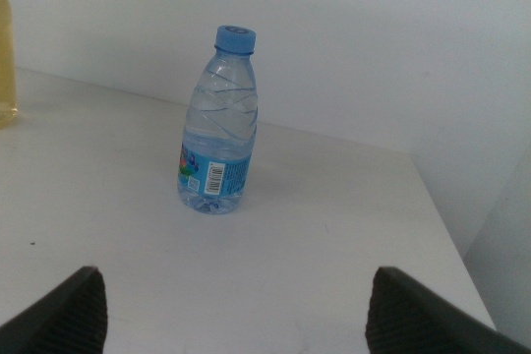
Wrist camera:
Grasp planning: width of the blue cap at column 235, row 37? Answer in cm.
About 3.0 centimeters.
